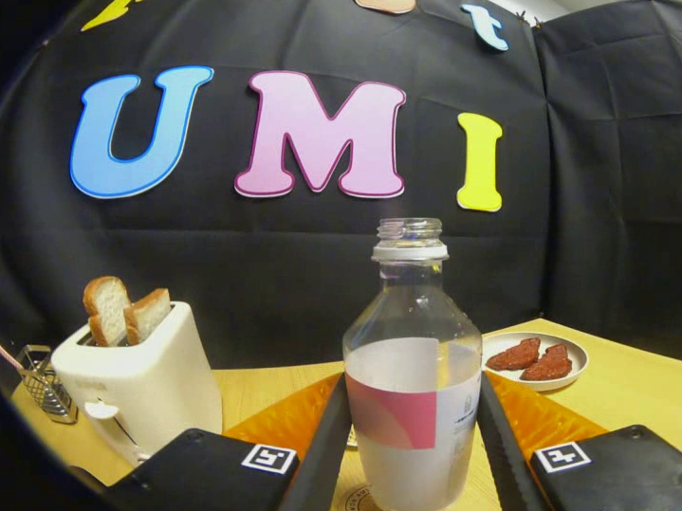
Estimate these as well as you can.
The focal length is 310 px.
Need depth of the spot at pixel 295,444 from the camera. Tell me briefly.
The depth of the spot at pixel 295,444 is 86mm.
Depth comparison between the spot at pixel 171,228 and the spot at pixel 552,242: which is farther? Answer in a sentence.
From the camera's viewpoint, the farther of the spot at pixel 171,228 and the spot at pixel 552,242 is the spot at pixel 552,242.
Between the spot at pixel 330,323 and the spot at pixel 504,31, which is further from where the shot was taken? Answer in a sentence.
From the camera's viewpoint, the farther of the spot at pixel 504,31 and the spot at pixel 330,323 is the spot at pixel 504,31.
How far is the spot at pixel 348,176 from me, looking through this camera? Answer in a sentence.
Looking through the camera, the spot at pixel 348,176 is about 599mm away.
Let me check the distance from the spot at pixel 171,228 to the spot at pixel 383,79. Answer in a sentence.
A straight line from the spot at pixel 171,228 to the spot at pixel 383,79 would be 574mm long.
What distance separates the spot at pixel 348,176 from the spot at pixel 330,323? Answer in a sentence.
The vector from the spot at pixel 348,176 to the spot at pixel 330,323 has a length of 334mm.
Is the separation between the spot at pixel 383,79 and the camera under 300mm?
no
